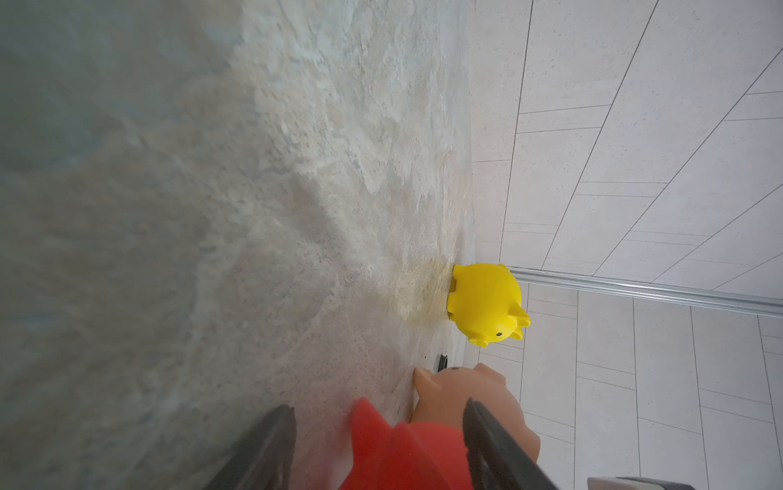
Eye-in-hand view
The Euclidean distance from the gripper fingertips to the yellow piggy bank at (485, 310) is 32.1 centimetres.
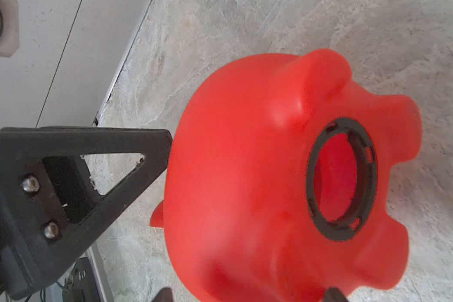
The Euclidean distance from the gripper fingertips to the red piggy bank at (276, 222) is 2.9 centimetres.
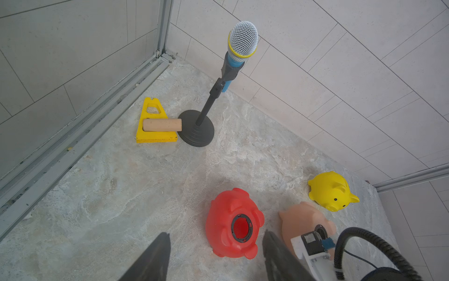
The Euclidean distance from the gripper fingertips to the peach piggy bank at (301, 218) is 35.9 centimetres.
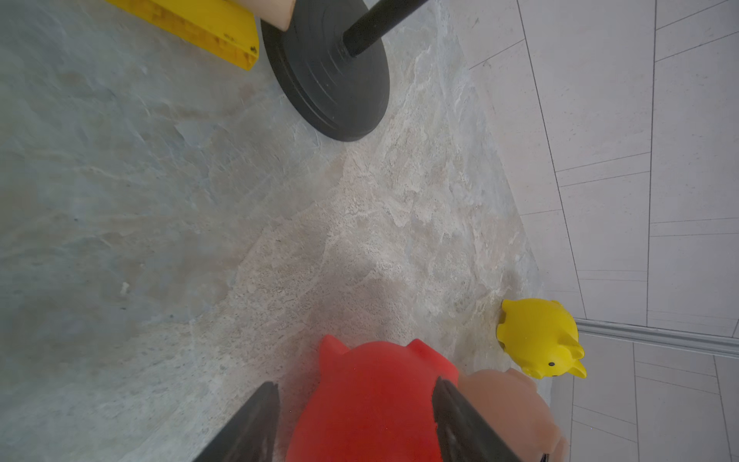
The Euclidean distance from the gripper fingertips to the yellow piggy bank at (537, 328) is 41.0 centimetres.
